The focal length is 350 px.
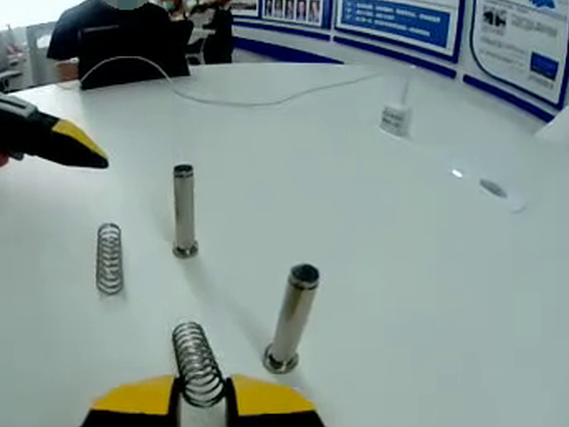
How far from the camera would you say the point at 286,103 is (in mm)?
538

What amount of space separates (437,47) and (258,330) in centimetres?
242.0

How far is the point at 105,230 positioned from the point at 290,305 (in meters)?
0.152

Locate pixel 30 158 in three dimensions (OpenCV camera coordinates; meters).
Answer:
(-0.268, -0.062, 0.297)

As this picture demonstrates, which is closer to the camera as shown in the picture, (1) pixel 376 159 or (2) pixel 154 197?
(2) pixel 154 197

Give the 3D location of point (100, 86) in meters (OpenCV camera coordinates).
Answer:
(-0.343, -0.248, 0.568)

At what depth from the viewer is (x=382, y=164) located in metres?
0.377

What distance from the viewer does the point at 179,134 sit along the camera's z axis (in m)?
0.381

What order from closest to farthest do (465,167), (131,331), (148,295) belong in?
1. (131,331)
2. (148,295)
3. (465,167)

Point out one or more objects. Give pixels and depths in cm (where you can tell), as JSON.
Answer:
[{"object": "smooth upright steel pin", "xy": [293, 320], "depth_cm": 13.3}, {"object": "coiled spring", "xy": [196, 366]}]

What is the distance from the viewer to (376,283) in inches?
8.44

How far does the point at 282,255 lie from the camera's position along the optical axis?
0.740ft

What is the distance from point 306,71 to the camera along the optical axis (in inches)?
32.40

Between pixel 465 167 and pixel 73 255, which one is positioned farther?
pixel 465 167

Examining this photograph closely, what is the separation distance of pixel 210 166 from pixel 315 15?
10.153 ft

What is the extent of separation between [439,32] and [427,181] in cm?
216.3

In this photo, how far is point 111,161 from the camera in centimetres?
30.7

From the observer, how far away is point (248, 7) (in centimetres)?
360.8
